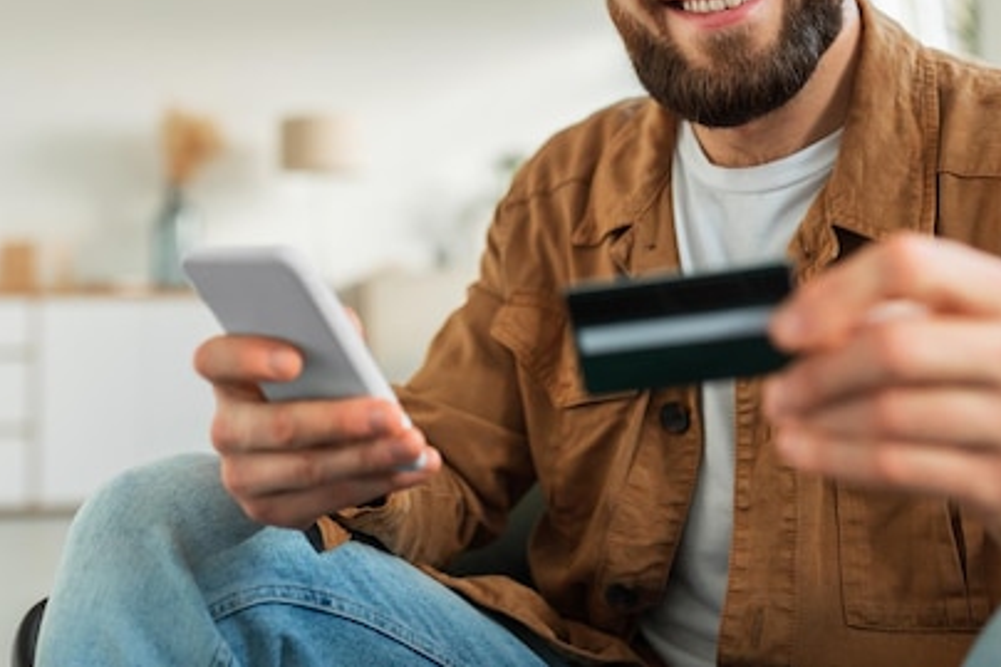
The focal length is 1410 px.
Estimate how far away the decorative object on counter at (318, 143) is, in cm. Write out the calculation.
Endpoints: (279, 144), (356, 144)
Real span ~ 36.3 cm
Span in pixels = 356 - 279 = 77 px
Depth = focal length * real span / span in pixels = 1410 * 36.3 / 77 = 664.7 cm
